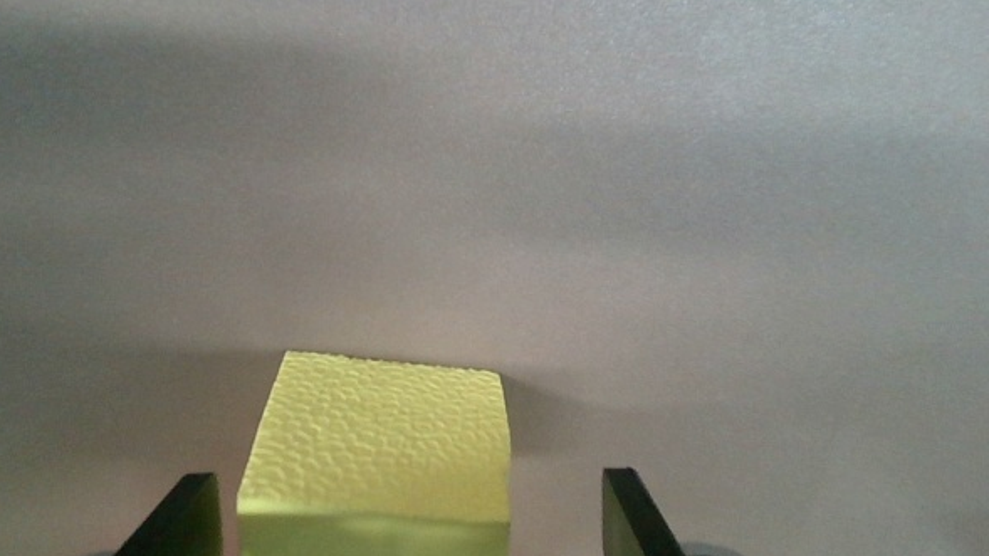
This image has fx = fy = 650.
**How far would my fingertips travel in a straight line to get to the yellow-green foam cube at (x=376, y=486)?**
32 mm.

